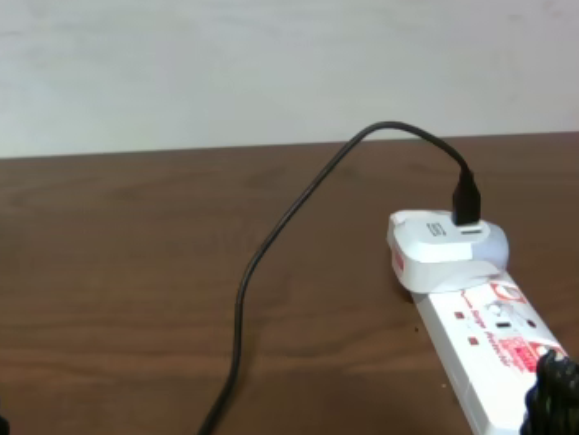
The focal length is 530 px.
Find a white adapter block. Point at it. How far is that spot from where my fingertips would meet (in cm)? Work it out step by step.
Where the fingertips would meet: at (254, 424), depth ≈ 9.5 cm
White adapter block: at (492, 337), depth ≈ 29.7 cm
Ahead = object depth - fingertip depth = 29.7 - 9.5 = 20.2 cm
Right of the fingertips ≈ 13.3 cm
Down from the fingertips ≈ 2.6 cm
Total distance = √(ahead² + right² + down²) = √(20.2² + 13.3² + 2.6²) = 24.3 cm
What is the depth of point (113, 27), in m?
0.543
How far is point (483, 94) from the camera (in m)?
0.589
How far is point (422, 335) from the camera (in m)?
0.338
